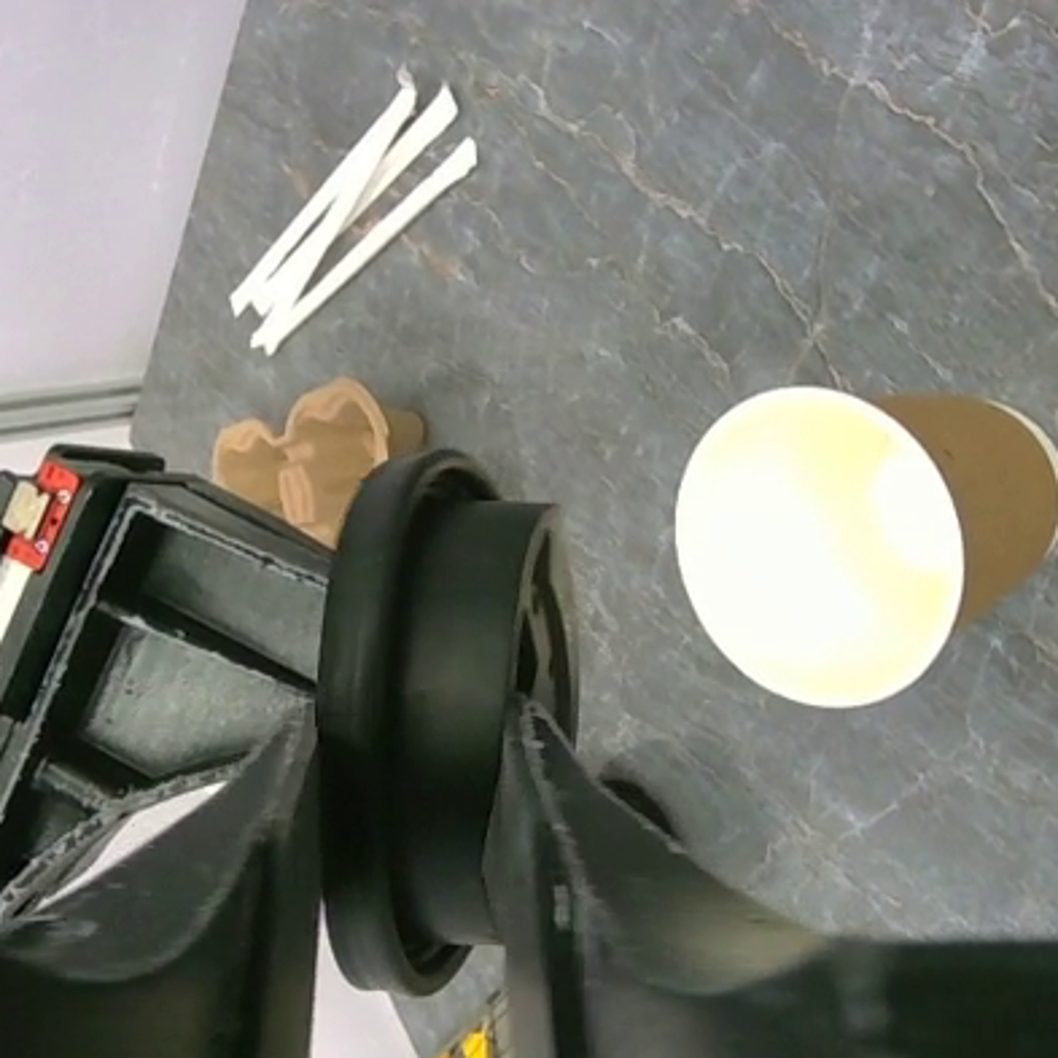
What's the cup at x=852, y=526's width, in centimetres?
10.3 centimetres.
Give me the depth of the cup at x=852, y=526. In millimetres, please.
341 millimetres.
